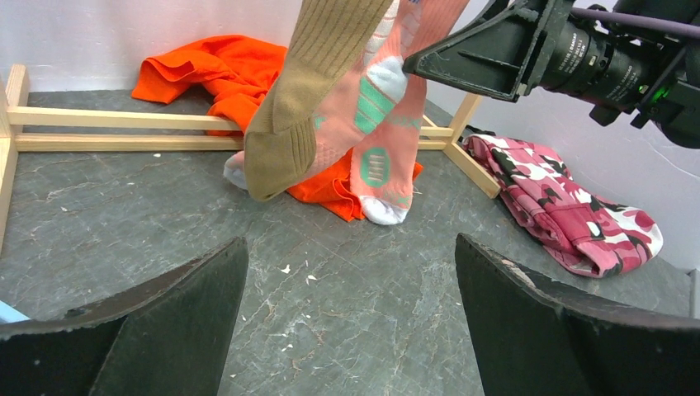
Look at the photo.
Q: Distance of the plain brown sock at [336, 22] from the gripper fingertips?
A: ~0.159 m
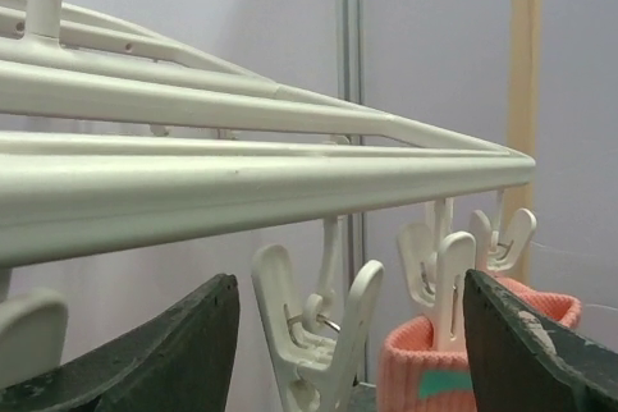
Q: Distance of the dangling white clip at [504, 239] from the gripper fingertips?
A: ~0.132 m
